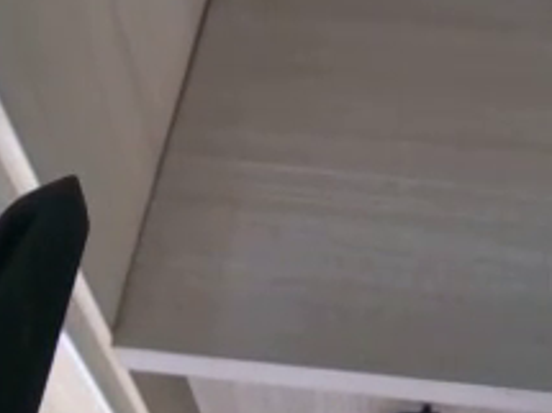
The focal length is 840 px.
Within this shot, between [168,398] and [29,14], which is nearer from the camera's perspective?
[29,14]

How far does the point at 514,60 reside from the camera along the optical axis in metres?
0.559

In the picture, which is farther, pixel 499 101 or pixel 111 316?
pixel 499 101

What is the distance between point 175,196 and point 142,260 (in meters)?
0.046

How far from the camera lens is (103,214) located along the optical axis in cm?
42.7

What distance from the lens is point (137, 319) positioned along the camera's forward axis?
458 millimetres

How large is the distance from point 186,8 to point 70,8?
19.4cm

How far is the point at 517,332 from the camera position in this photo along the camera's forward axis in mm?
443

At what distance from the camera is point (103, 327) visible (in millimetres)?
441

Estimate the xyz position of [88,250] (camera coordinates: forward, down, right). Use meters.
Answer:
(0.409, 0.021, -0.089)

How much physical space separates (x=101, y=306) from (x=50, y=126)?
4.64 inches

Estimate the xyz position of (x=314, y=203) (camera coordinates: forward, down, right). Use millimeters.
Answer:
(496, -1, 22)

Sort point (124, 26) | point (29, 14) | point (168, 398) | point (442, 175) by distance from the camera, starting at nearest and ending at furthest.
1. point (29, 14)
2. point (124, 26)
3. point (442, 175)
4. point (168, 398)

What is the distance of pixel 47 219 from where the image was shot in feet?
0.379

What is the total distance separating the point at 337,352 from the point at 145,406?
0.149 meters

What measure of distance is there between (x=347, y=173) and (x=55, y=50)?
211 millimetres

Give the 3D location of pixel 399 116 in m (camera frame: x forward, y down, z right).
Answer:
(0.534, -0.056, 0.077)

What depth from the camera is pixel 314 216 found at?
0.491m

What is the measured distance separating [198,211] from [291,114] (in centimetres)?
9.1

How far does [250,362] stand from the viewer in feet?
1.443

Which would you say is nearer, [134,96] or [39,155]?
[39,155]

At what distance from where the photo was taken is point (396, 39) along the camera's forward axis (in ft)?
1.878

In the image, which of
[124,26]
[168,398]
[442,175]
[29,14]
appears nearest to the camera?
[29,14]
